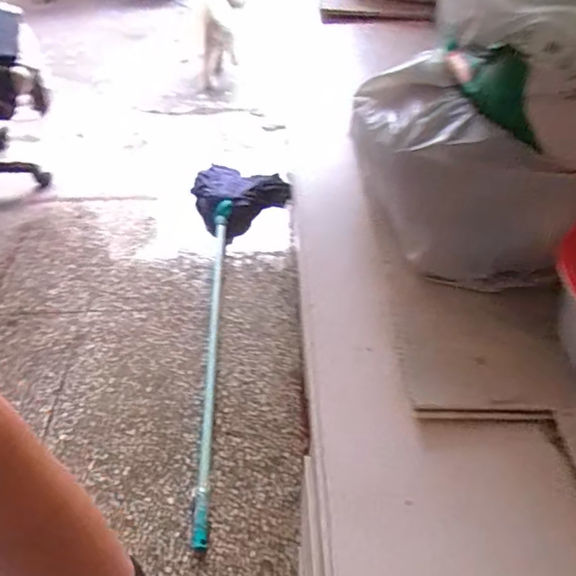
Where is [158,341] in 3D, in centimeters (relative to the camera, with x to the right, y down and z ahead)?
(-35.0, 14.6, 138.2)

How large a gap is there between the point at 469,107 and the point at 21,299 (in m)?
1.420

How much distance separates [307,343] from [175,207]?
175.1 centimetres

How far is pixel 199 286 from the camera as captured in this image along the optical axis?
4.941 feet

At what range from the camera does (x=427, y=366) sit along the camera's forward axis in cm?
38.9

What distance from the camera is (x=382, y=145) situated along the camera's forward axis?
1.463 feet

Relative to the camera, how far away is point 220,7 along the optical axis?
7.370 ft

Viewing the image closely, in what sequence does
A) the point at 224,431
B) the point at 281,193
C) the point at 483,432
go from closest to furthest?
the point at 483,432 < the point at 224,431 < the point at 281,193

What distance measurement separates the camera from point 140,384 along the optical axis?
4.242 feet

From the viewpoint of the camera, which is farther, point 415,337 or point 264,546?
point 264,546

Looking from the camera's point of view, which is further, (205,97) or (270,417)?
(205,97)

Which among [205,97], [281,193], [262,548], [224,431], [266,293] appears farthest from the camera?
[205,97]

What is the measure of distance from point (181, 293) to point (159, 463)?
19.94 inches

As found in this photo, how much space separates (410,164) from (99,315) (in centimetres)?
120.9

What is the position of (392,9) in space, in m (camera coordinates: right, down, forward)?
(0.200, -0.530, 0.975)

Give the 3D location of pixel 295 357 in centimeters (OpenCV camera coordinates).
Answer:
(2.0, 17.9, 132.4)

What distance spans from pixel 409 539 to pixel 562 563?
8.9 cm

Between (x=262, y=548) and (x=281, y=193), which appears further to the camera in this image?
(x=281, y=193)

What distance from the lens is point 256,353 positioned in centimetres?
134.1

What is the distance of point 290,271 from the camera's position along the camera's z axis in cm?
152.7

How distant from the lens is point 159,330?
140.9 cm

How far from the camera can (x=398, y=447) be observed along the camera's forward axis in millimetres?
350

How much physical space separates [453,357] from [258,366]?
3.127 feet
